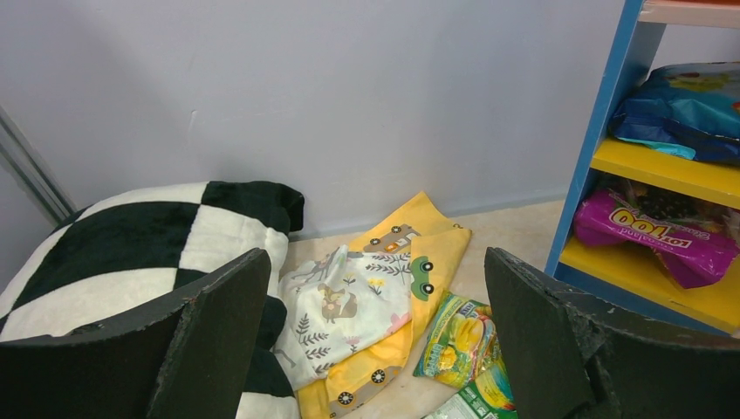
<question>Moving the purple grape bag at (697, 252) horizontally to reach the pillow at (158, 235): right or left?</question>
<answer>Left</answer>
<question>Does forward motion of 10 in put the gripper's fingertips on the far side of the point level with the pillow at (158, 235)?</question>
<answer>Yep</answer>
<question>If the camera-carrying gripper advances 3 in, do the fingertips travel past the point even with the purple grape bag at (697, 252)?</question>
<answer>Nope</answer>
